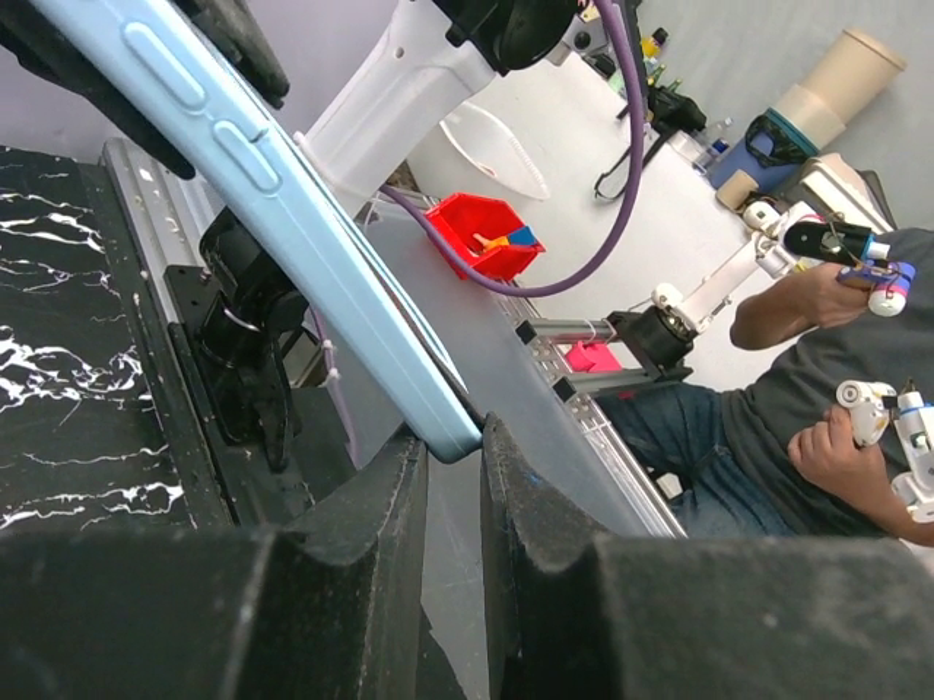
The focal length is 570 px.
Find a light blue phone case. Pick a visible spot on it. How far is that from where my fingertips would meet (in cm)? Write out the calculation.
Where the fingertips would meet: at (449, 424), depth ≈ 14.9 cm
Light blue phone case: at (148, 50), depth ≈ 8.5 cm
Forward = object depth - fingertip depth = 8.5 - 14.9 = -6.4 cm
Right of the fingertips ≈ -4.5 cm
Down from the fingertips ≈ -6.4 cm
Distance = sqrt(forward^2 + right^2 + down^2) = sqrt((-6.4)^2 + (-4.5)^2 + (-6.4)^2) = 10.1 cm
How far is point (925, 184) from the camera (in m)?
1.875
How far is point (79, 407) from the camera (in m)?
0.408
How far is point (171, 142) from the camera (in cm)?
9.5
